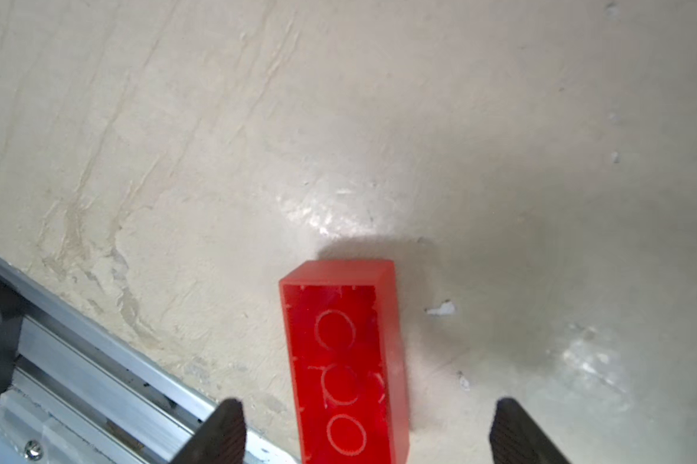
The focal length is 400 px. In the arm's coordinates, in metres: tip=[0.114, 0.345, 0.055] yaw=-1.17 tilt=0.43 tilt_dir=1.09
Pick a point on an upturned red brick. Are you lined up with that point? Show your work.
Upturned red brick: pixel (345, 342)
Where the gripper would land: (395, 371)
Gap right in the picture: about -0.015 m
Gap up in the picture: about 0.008 m
Picture right, in the arm's axes = (cos(yaw), sin(yaw)) = (cos(-1.17), sin(-1.17)) = (0.390, -0.921)
Picture up, in the arm's axes = (-sin(yaw), cos(yaw)) = (0.921, 0.390)
Move = gap right * picture right + gap up * picture up = -0.015 * (0.390, -0.921) + 0.008 * (0.921, 0.390) = (0.002, 0.017) m
Target = tip + move = (0.114, 0.345) + (0.002, 0.017) = (0.116, 0.362) m
Length of the move = sqrt(0.002^2 + 0.017^2) = 0.017 m
Lined up (within 0.02 m)? 0.017 < 0.02, so yes
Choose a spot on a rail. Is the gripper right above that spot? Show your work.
Rail: pixel (101, 371)
Where the gripper would land: (395, 371)
Gap right in the picture: about -0.143 m
Gap up in the picture: about -0.034 m
Picture right, in the arm's axes = (cos(yaw), sin(yaw)) = (cos(-1.17), sin(-1.17)) = (0.390, -0.921)
Picture up, in the arm's axes = (-sin(yaw), cos(yaw)) = (0.921, 0.390)
Move = gap right * picture right + gap up * picture up = -0.143 * (0.390, -0.921) + (-0.034) * (0.921, 0.390) = (-0.087, 0.118) m
Target = tip + move = (0.114, 0.345) + (-0.087, 0.118) = (0.027, 0.463) m
Length of the move = sqrt((-0.087)^2 + 0.118^2) = 0.147 m
Lined up (within 0.02 m)? 0.147 >= 0.02, so no
